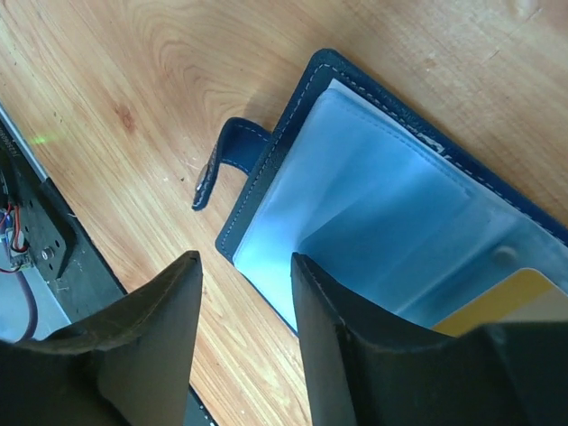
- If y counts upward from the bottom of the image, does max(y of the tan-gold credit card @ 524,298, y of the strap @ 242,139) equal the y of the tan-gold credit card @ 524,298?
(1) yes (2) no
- 2
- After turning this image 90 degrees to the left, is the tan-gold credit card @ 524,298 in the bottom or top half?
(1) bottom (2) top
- 2
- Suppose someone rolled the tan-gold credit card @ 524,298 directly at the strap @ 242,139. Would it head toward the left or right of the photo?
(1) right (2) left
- 2
